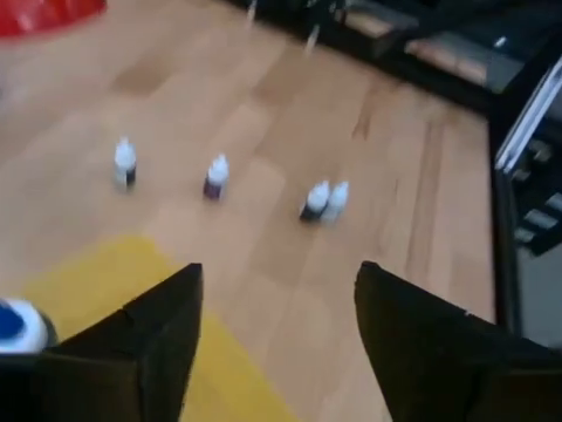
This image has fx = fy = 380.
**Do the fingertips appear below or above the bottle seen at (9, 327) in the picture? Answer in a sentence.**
The fingertips appear above the bottle seen at (9, 327) in the picture.

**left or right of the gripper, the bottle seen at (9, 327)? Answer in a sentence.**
To reach the bottle seen at (9, 327), the hand has to go left.

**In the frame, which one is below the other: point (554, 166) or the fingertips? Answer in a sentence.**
In the frame, the fingertips are below point (554, 166).

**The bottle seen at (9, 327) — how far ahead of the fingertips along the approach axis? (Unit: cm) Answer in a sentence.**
Along the tool axis, the bottle seen at (9, 327) sits beyond the tool tip by 4.1 centimetres.

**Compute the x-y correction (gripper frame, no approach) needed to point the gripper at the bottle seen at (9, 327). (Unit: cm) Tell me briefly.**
Shift 10.8 centimetres left and 4.7 centimetres down.

